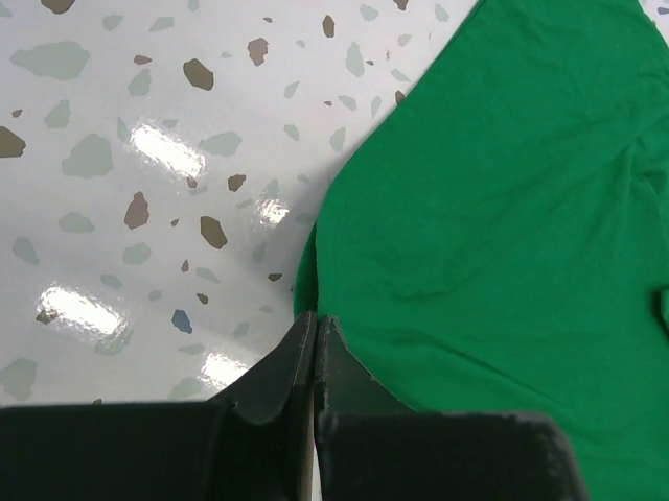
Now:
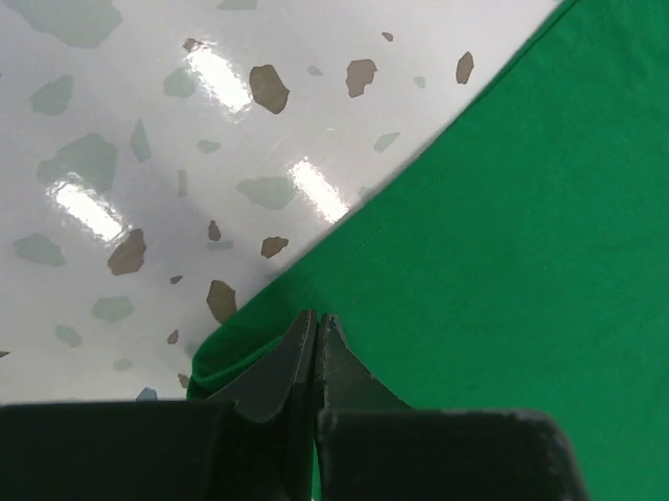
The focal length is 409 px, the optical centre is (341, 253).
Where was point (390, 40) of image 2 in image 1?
[270, 21]
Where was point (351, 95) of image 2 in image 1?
[256, 64]
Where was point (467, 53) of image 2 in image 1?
[327, 16]
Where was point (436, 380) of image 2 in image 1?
[391, 256]
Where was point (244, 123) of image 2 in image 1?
[189, 102]
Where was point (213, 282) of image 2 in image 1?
[202, 218]
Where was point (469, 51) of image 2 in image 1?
[328, 14]
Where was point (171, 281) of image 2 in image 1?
[172, 224]
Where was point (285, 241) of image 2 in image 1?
[244, 176]
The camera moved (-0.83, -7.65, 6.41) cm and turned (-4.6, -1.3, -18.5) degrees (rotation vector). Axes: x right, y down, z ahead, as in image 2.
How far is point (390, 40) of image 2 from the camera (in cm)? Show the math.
In image 1: (270, 21)
Lens distortion: small
With the camera's turn undone = (270, 21) rotated by (4.6, 1.3, 18.5) degrees = (362, -34)
Shift in y = -34 - 40 = -74 px
Pixels from centre = -34 - 253 = -287 px
Depth = (focal length * move down - pixels from centre * move ahead) / shift = (409 * (-7.65) - (-287) * 6.41) / (-74) = (-3128.85 - (-1839.67)) / (-74) = -1289.18 / (-74) = 17.4 cm
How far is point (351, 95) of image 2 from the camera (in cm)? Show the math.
In image 1: (256, 64)
Lens distortion: small
With the camera's turn undone = (256, 64) rotated by (4.6, 1.3, 18.5) degrees = (334, 7)
Shift in y = 7 - 95 = -88 px
Pixels from centre = 7 - 253 = -246 px
Depth = (focal length * move down - pixels from centre * move ahead) / shift = (409 * (-7.65) - (-246) * 6.41) / (-88) = (-3128.85 - (-1576.86)) / (-88) = -1551.99 / (-88) = 17.6 cm
